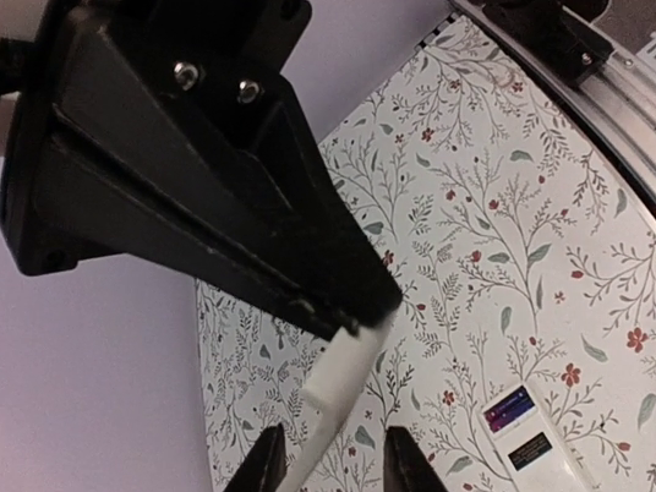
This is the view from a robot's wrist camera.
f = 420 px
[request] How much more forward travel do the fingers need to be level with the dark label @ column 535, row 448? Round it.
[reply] 12 cm
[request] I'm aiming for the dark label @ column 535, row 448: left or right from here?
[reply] Right
